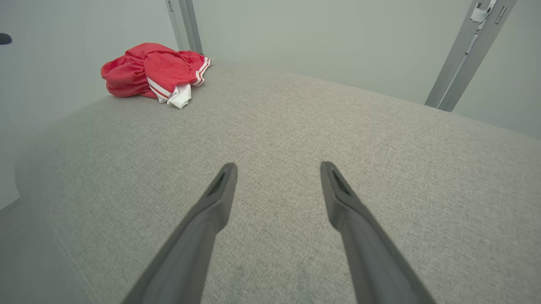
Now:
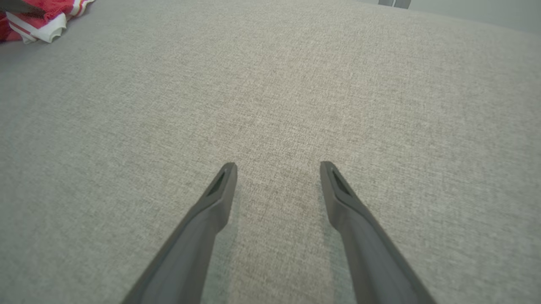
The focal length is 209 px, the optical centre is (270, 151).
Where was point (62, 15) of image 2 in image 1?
[189, 86]
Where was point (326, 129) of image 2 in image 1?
[411, 233]
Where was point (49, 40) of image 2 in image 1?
[180, 107]
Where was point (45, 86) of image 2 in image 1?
[185, 148]
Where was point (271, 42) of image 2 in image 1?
[358, 145]
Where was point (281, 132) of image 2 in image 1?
hidden
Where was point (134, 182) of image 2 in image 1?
[268, 247]
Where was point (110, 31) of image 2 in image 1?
[228, 108]
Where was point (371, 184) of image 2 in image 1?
[448, 286]
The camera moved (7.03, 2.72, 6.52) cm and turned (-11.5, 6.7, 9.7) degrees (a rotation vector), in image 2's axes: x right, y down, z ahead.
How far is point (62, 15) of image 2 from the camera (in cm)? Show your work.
Match in image 1: (189, 86)
Lens distortion: too large to triangulate
Depth by eye: about 26.3 cm
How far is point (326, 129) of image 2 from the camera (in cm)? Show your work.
Match in image 1: (411, 233)
Lens distortion: small
Without the rotation = (411, 233) rotated by (11.5, -6.7, -9.7) degrees = (380, 164)
Parallax in x = 380 - 326 = 54 px
Pixels from centre = 380 - 270 = 110 px
Depth = (focal length * move right - pixels from centre * move ahead) / parallax = (209 * 7.03 - 110 * 6.52) / 54 = (1469.27 - 717.2) / 54 = 752.07 / 54 = 13.9 cm
